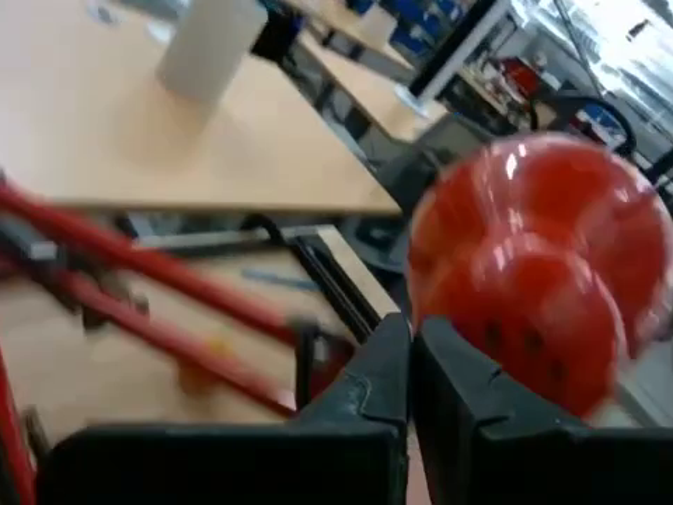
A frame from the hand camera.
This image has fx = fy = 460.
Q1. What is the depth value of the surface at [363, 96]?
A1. around 2.31m

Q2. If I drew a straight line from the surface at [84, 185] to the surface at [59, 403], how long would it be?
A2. around 0.36m

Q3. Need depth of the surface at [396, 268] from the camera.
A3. around 1.80m

